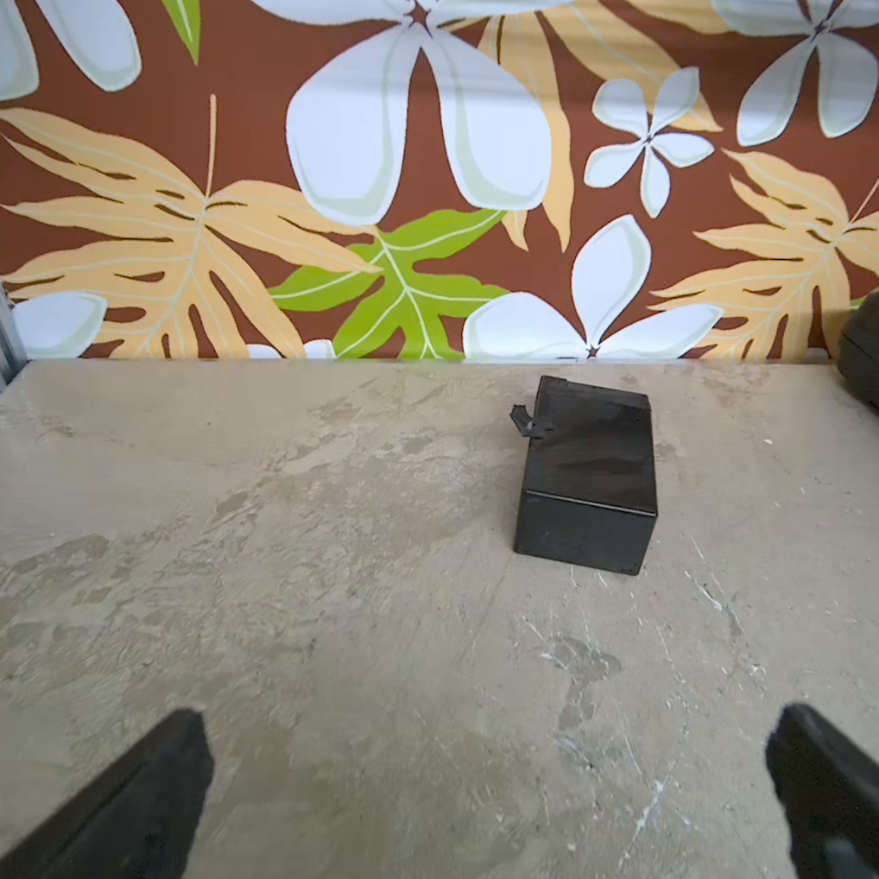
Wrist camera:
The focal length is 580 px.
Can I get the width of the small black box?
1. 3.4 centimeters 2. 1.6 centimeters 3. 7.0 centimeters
3
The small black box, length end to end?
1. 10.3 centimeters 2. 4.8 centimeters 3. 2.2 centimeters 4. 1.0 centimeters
1
